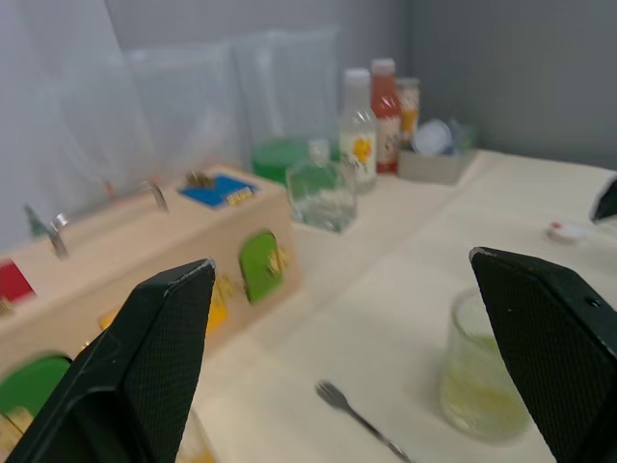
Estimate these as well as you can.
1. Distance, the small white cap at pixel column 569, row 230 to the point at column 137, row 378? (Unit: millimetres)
554 millimetres
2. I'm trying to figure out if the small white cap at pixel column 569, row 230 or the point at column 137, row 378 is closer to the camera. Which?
The point at column 137, row 378
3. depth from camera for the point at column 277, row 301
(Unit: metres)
0.422 metres
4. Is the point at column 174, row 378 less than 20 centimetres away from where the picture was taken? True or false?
True
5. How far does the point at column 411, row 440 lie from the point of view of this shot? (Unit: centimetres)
28.7 centimetres
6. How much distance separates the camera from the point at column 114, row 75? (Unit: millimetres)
385 millimetres
